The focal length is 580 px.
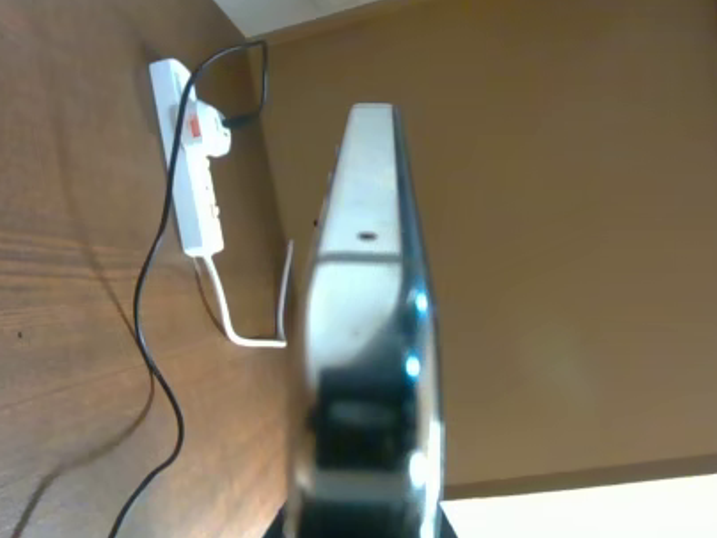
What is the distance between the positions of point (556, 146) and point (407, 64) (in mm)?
281

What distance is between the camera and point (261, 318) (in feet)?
2.62

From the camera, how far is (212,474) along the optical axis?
0.56 meters

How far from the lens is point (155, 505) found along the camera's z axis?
0.45m

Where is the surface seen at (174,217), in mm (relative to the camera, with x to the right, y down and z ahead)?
(-187, -52, 595)

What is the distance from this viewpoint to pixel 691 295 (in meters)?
0.87

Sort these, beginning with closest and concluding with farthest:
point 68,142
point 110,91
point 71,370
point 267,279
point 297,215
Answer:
point 71,370 < point 68,142 < point 110,91 < point 267,279 < point 297,215

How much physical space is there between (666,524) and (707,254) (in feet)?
6.62

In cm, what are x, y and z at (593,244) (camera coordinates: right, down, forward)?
(37.1, -3.9, 90.0)

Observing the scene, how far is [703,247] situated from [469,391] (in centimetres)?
42.6

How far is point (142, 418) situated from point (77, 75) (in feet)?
0.93

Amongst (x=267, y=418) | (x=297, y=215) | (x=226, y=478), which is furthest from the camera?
(x=297, y=215)

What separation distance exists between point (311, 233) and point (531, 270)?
37.2 centimetres

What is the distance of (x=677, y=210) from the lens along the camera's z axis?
2.894ft

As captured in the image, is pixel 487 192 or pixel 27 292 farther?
pixel 487 192

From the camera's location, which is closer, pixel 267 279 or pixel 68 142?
pixel 68 142

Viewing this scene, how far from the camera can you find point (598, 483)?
88.6 cm

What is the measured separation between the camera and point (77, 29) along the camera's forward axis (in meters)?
0.49

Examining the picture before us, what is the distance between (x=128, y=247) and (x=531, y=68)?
71.3 cm

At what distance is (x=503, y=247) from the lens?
92.5 centimetres

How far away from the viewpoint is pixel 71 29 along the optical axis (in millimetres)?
480

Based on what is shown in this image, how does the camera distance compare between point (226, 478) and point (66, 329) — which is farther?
point (226, 478)

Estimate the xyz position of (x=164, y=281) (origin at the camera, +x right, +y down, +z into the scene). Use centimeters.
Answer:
(-18.2, 1.2, 54.5)
